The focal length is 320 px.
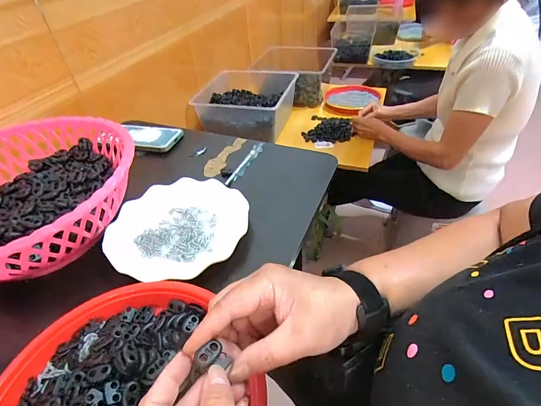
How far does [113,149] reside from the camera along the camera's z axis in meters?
0.50

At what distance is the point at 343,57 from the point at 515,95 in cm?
97.3

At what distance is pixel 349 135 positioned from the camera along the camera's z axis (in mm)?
1062

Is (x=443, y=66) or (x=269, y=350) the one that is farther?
(x=443, y=66)

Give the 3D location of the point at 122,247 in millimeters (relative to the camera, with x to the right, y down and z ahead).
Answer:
(-193, 58, 418)

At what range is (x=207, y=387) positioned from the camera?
212 mm

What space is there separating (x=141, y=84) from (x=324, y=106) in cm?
65.7

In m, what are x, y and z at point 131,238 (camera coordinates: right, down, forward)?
(-0.189, 0.049, 0.436)

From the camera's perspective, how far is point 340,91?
50.36 inches

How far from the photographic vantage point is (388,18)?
2.30 m

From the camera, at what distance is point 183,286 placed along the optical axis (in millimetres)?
358

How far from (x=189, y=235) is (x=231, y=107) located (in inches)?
24.62

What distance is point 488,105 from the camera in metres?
0.73

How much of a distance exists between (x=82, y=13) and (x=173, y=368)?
707mm

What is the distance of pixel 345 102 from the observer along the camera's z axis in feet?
4.02

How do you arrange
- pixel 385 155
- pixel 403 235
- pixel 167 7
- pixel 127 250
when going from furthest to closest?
pixel 403 235, pixel 385 155, pixel 167 7, pixel 127 250

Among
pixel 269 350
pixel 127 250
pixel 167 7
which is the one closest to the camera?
pixel 269 350

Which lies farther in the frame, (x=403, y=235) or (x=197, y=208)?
(x=403, y=235)

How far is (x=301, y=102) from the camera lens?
1248 millimetres

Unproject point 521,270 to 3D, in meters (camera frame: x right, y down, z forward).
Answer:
(0.157, 0.042, 0.200)

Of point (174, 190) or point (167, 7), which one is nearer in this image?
point (174, 190)

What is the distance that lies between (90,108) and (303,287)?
25.84 inches

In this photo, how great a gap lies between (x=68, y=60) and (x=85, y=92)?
0.212ft
